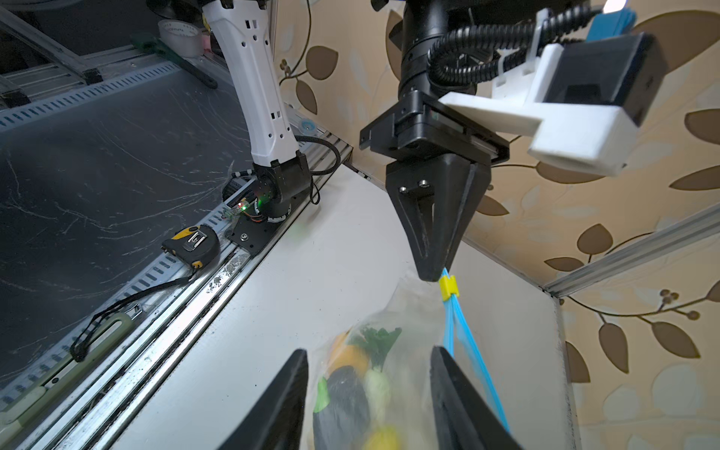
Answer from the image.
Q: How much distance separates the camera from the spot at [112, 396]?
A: Depth: 31.1 cm.
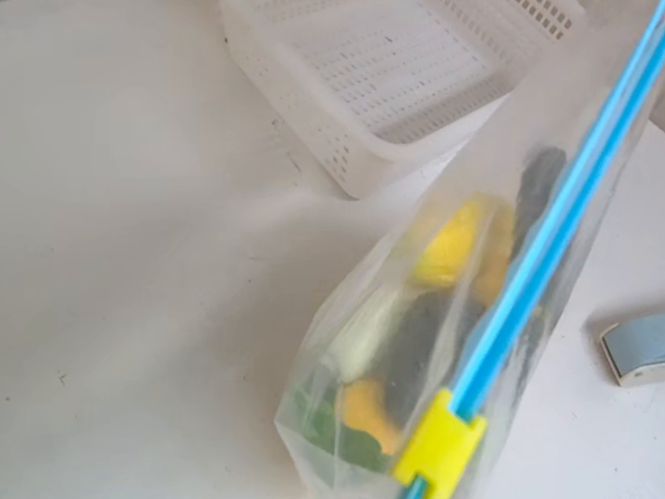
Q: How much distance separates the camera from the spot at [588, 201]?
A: Depth: 10.0 cm.
